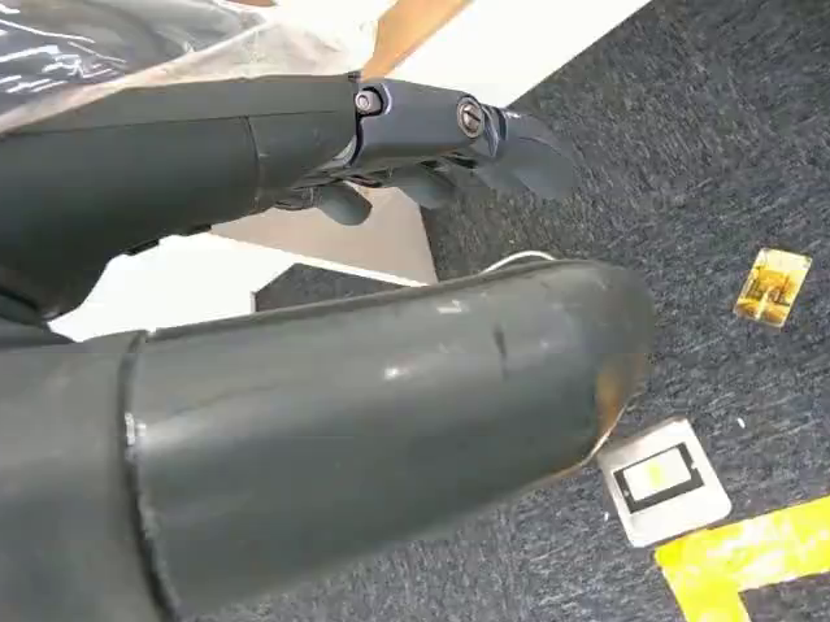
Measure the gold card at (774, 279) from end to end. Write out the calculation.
Physical size: about 8.4 cm
Endpoints: (757, 319), (787, 252)
Size in pixels = sqrt((787 - 757)^2 + (319 - 252)^2) = 73 px
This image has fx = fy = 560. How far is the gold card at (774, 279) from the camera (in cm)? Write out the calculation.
Depth = focal length * physical size / size in pixels = 560 * 8.4 / 73 = 64.4 cm
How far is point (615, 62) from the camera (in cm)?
82.7
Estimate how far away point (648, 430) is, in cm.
64.3
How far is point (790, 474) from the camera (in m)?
0.548
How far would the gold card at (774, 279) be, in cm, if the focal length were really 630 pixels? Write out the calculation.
Depth = focal length * physical size / size in pixels = 630 * 8.4 / 73 = 72.5 cm
